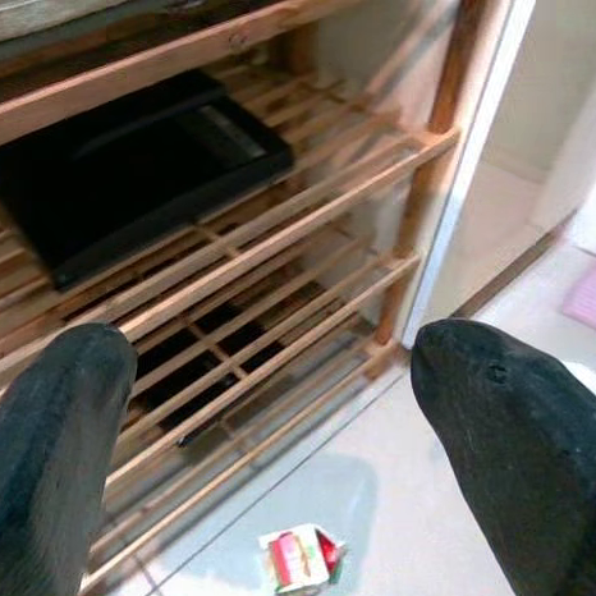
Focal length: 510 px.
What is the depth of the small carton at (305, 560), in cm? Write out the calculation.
Real size: about 10.5 cm
Edge pixels: (268, 571), (344, 549)
Size in the image = sqrt((344 - 268)^2 + (571 - 549)^2) = 79 px
Depth = focal length * real size / size in the image = 510 * 10.5 / 79 = 67.8 cm
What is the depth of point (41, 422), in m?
0.064
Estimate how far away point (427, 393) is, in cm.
9.6
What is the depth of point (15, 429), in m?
0.063
